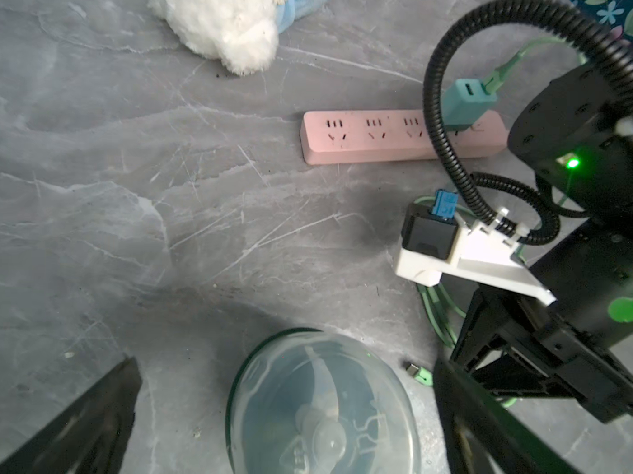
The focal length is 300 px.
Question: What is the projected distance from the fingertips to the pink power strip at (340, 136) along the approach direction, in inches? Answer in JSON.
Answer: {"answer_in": 9.0}

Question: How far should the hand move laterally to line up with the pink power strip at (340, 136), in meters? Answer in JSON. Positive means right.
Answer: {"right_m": 0.047}

